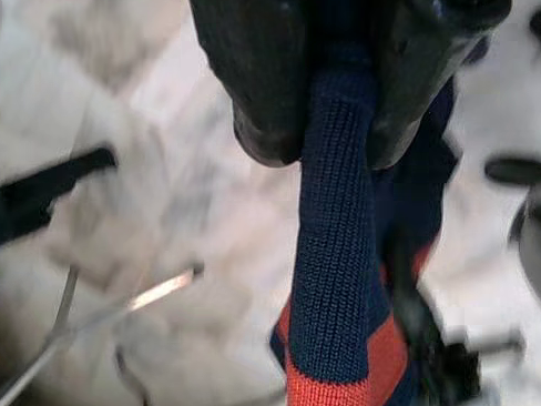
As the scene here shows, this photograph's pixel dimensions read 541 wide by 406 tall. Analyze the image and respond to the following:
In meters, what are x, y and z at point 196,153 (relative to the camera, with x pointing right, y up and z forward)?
(-0.170, 0.114, 1.033)

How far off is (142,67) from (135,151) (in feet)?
0.669

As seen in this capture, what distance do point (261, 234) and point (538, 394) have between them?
2.408ft

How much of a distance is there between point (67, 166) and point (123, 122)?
255 mm

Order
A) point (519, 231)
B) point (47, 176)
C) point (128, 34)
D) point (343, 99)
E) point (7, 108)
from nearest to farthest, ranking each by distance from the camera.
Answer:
point (343, 99), point (519, 231), point (47, 176), point (128, 34), point (7, 108)

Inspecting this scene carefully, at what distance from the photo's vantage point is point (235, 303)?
1.180 meters

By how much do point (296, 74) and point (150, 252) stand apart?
1.188 metres

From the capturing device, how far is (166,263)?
1196 millimetres

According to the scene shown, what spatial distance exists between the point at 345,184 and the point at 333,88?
15 millimetres

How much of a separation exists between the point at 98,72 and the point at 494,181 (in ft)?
2.937

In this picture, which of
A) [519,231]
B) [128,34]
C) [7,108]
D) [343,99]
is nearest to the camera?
[343,99]

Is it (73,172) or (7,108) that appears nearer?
(73,172)

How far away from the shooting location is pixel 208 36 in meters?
0.062

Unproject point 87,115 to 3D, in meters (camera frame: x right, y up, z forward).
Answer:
(-0.449, 0.214, 1.096)

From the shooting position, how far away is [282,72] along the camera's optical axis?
2.55 inches

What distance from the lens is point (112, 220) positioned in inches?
47.10

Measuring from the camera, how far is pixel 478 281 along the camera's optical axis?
940mm

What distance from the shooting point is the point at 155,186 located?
3.631ft

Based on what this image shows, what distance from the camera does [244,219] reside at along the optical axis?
1066 mm

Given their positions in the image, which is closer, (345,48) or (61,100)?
(345,48)

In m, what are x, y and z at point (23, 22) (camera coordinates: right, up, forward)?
(-0.587, 0.430, 1.060)

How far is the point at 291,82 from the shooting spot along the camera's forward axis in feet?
0.220

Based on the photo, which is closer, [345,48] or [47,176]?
[345,48]
